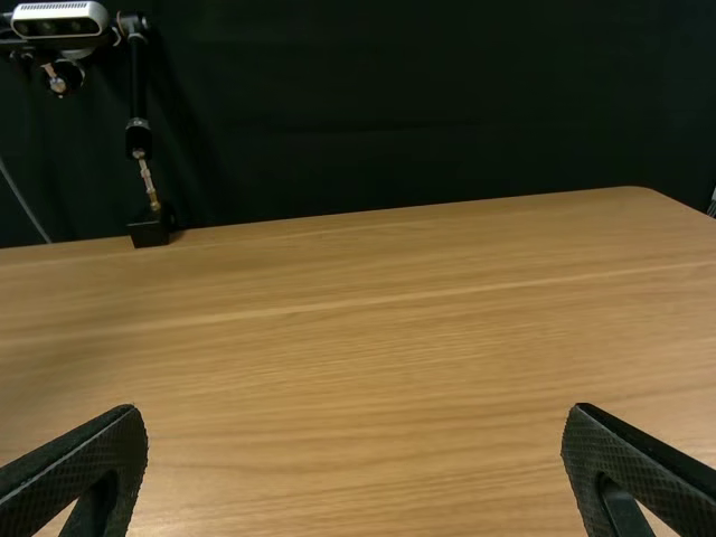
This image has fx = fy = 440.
- How far from the camera would you say point (471, 227) is?
- The depth is 55.1 cm.
- How far from the camera would you say point (248, 123) is?
- The depth is 66.1 cm.
- How far from the camera would you say point (347, 181) is?
- The depth is 70.7 cm.
